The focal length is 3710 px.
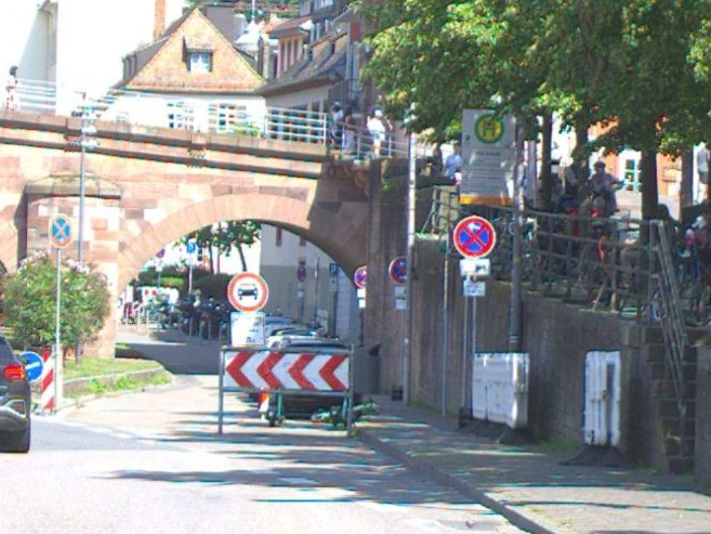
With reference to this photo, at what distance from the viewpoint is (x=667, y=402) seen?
3694 centimetres

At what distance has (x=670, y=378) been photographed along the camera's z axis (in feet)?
122

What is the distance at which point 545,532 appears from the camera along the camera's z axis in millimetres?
26410

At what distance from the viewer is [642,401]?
117 ft

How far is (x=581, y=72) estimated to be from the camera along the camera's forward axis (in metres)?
45.8

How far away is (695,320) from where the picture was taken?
3903 cm

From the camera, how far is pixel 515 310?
56955 millimetres

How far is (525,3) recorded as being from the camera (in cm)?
4527

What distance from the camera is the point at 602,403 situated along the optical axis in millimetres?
43574
